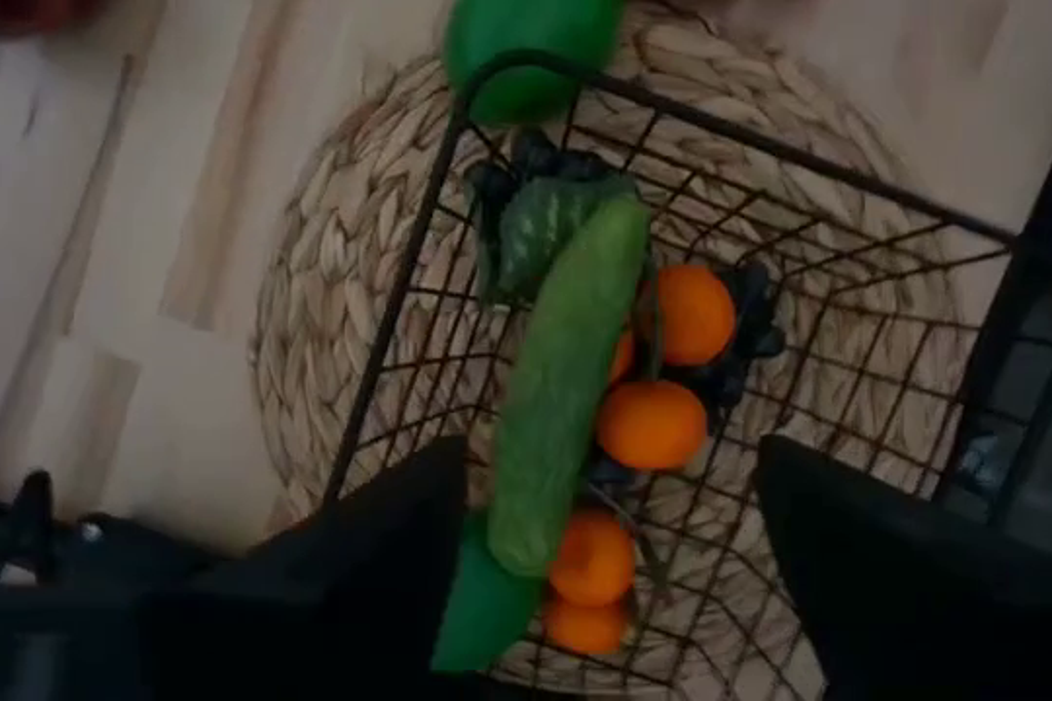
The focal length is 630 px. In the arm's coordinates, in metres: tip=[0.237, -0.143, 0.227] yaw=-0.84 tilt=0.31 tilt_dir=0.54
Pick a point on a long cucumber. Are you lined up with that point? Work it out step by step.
Long cucumber: at (562, 380)
Spot straight below the gripper: (573, 396)
Offset right in the picture ≈ -0.004 m
Offset up in the picture ≈ 0.005 m
Picture right, in the arm's axes = (cos(yaw), sin(yaw)) = (cos(-0.84), sin(-0.84)) = (0.667, -0.745)
Picture up, in the arm's axes = (-sin(yaw), cos(yaw)) = (0.745, 0.667)
Move = offset right * picture right + offset up * picture up = -0.004 * (0.667, -0.745) + 0.005 * (0.745, 0.667) = (0.001, 0.006) m
New position = tip + move = (0.237, -0.143) + (0.001, 0.006) = (0.238, -0.137) m
Distance to move = sqrt(0.001^2 + 0.006^2) = 0.006 m
Lined up (within 0.02 m)? 0.006 < 0.02, so yes
